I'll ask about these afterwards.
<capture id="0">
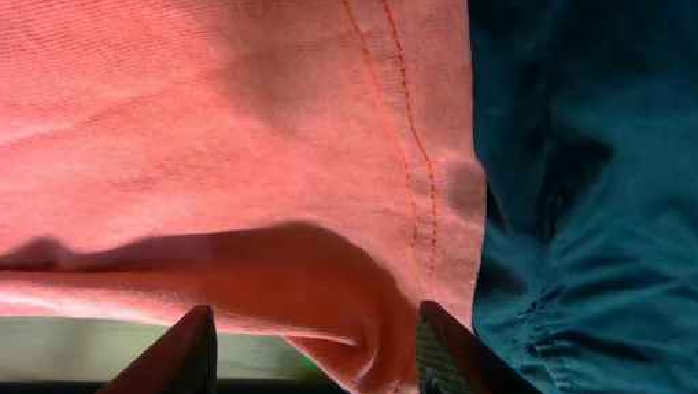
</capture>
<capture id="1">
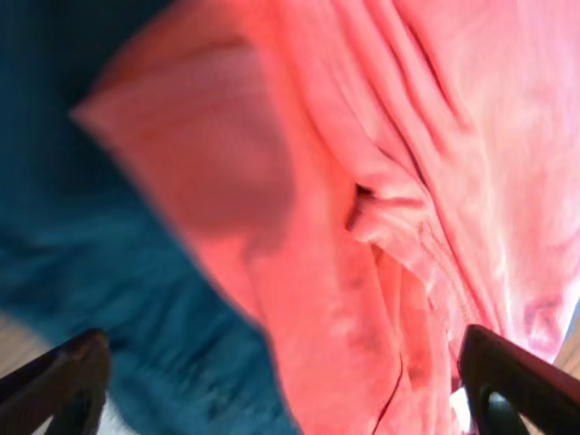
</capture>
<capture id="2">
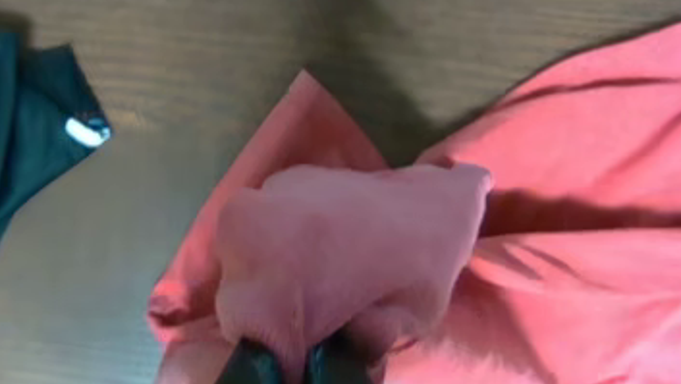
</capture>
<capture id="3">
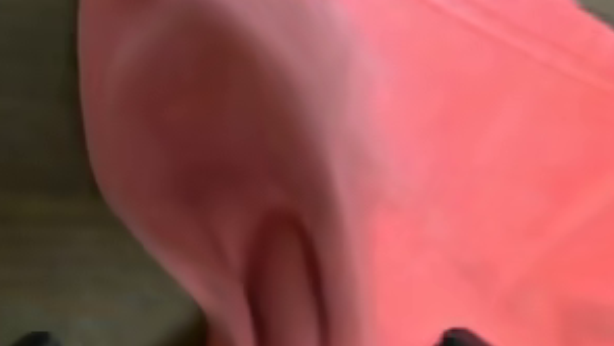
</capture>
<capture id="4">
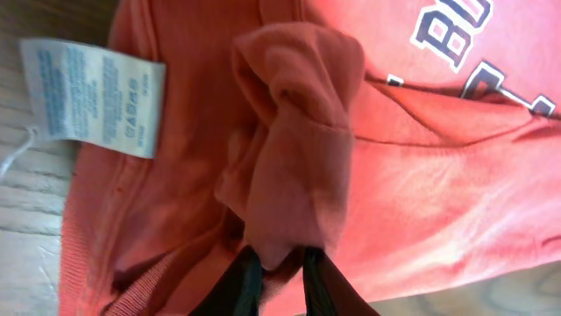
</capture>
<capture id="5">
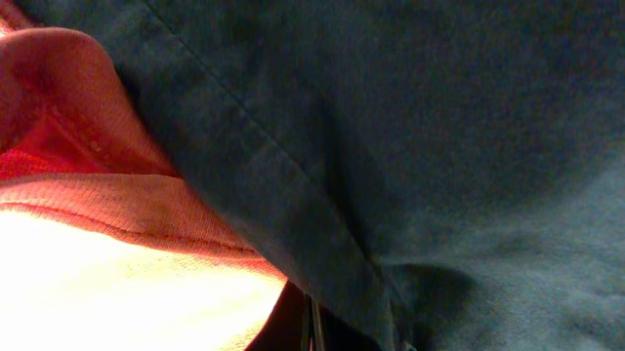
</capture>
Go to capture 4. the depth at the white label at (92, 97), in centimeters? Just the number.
9.1
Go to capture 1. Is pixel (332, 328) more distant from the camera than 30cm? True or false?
False
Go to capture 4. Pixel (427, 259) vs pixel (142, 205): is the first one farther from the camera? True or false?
True
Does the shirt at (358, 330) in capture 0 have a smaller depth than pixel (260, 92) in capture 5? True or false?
False
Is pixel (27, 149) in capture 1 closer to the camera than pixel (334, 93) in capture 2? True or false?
True
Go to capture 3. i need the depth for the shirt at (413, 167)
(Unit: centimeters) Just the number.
17.2
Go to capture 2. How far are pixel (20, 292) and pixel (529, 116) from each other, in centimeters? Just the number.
37.3
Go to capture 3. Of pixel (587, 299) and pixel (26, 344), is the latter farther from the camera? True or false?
False
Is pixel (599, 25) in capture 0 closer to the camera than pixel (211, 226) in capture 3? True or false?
True
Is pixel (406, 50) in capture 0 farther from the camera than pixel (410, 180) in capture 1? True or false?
False
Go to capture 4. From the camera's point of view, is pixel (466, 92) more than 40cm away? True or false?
False
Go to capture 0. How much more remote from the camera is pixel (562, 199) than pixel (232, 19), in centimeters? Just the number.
2.4
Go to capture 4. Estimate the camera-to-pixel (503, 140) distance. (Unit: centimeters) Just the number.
18.2
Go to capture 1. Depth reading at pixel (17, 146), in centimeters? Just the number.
16.1
